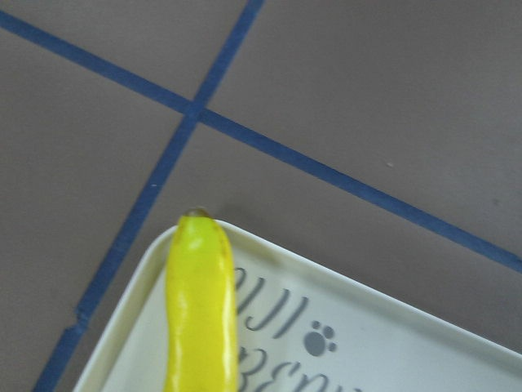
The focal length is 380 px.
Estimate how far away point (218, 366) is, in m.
0.174
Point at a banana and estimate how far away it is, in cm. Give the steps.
Position in the image: (200, 293)
Endpoints: (166, 300), (234, 300)
Span in pixels = 234 - 166 = 68 px
Physical span ~ 3.2 cm
Depth = focal length * physical span / span in pixels = 380 * 3.2 / 68 = 17.9 cm
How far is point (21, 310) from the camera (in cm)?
20.3
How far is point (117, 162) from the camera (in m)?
0.224
